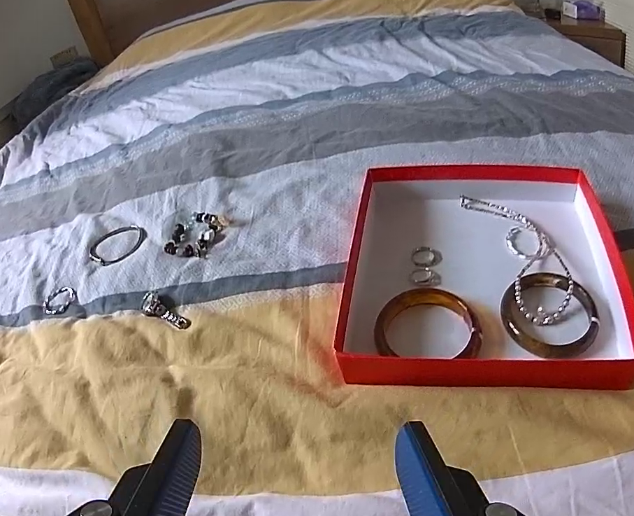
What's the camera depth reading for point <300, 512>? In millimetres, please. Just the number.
207

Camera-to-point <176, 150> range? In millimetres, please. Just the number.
622

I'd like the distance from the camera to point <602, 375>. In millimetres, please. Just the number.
216

